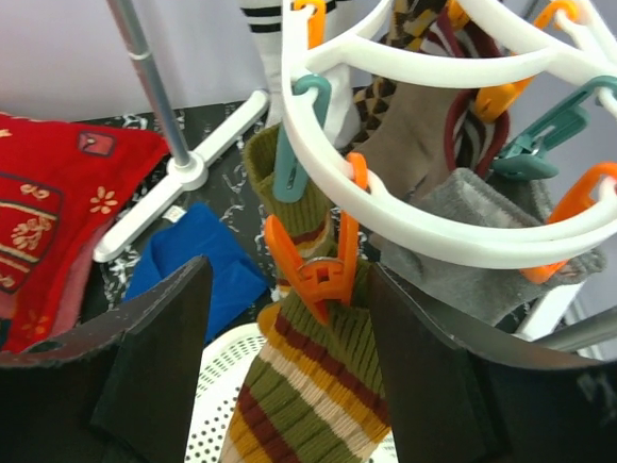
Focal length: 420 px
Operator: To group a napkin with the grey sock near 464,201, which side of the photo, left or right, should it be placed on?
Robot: Right
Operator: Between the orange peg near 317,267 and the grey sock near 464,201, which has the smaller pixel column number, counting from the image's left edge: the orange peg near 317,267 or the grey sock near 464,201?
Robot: The orange peg
